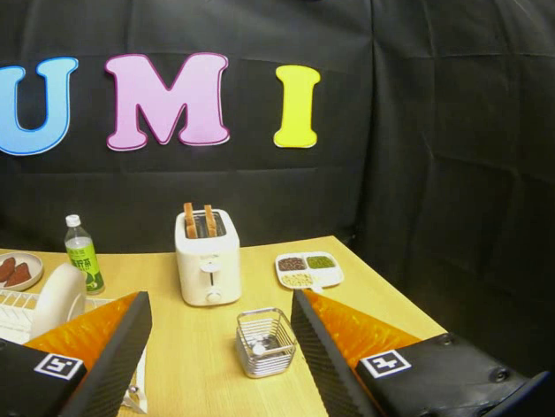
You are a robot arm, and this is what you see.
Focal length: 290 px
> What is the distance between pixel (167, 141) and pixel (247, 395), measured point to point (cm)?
Approximately 69.1 centimetres.
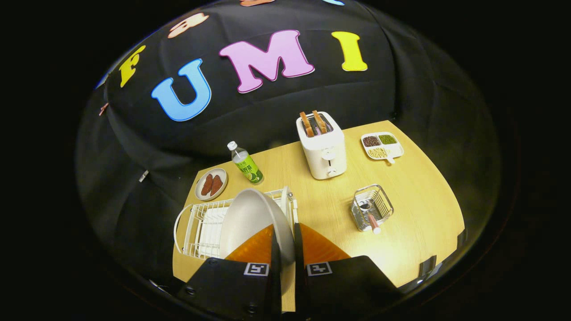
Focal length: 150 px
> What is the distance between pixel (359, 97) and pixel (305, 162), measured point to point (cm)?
Approximately 49.0 centimetres.
